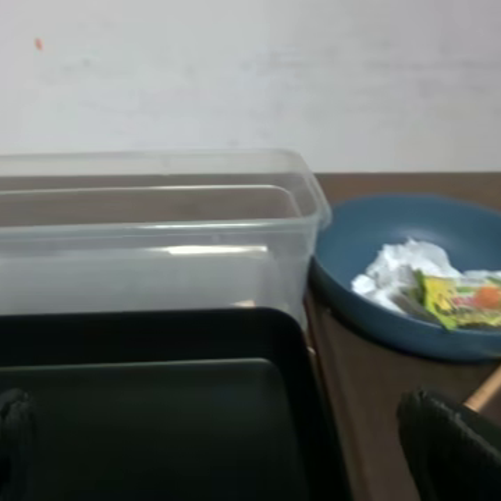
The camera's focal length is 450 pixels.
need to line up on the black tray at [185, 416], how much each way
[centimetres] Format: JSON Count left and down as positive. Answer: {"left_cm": 1.8, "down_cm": 14.6}
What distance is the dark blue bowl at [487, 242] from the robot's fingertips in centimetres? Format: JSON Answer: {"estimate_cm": 40.2}
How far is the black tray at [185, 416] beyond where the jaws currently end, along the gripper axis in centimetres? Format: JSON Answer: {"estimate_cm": 13.9}
